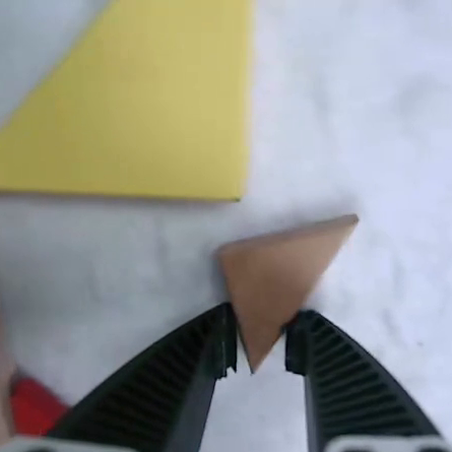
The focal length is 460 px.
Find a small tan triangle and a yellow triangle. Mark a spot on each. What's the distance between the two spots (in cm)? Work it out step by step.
Small tan triangle: pixel (282, 266), depth ≈ 10.5 cm
Yellow triangle: pixel (143, 108), depth ≈ 9.9 cm
Gap across the image ≈ 4.6 cm
Depth gap = 10.5 - 9.9 = 0.6 cm
Straight-line distance = √(gap across the image² + depth gap²) = √(4.6² + 0.6²) = 4.6 cm
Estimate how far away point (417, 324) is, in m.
0.12
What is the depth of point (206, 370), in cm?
10.7
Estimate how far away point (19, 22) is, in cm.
10.0
